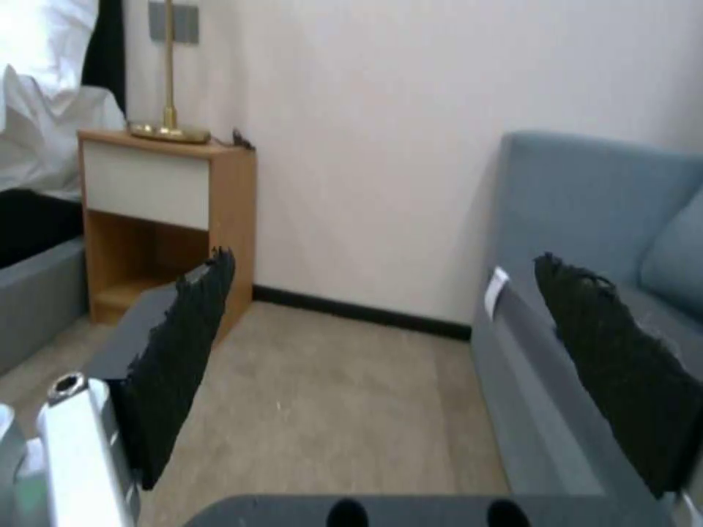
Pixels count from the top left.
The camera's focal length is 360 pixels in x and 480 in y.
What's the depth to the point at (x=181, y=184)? 38.2 in
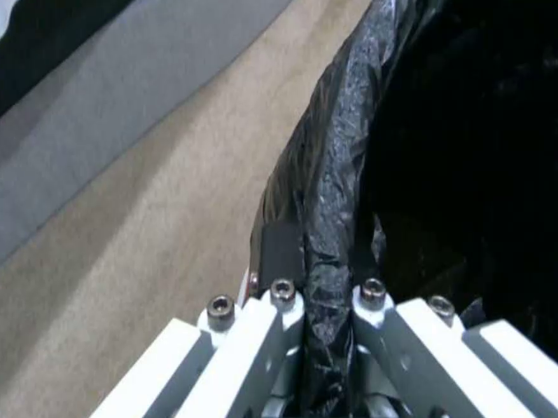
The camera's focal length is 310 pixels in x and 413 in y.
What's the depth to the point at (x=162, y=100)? 22.6 in
